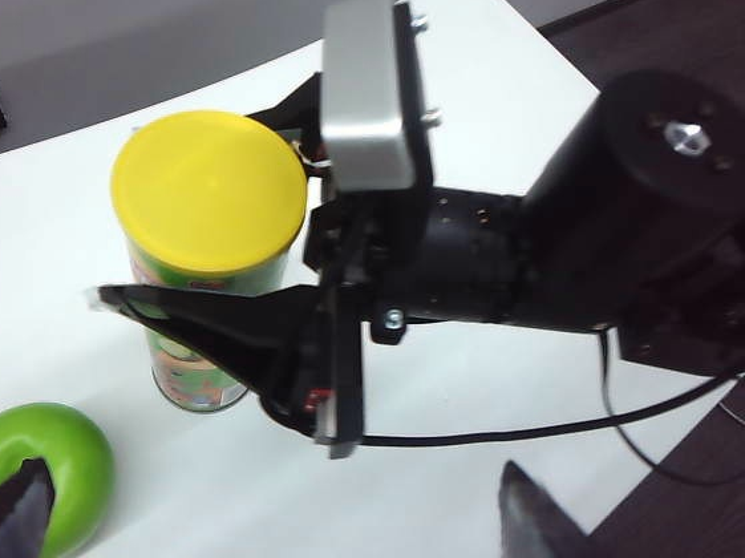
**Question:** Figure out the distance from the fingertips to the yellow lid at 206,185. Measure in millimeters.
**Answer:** About 142 mm.

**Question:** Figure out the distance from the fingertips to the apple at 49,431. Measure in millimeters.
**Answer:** About 248 mm.

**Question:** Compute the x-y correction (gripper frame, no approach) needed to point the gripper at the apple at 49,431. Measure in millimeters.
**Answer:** Left by 131 mm, down by 148 mm.

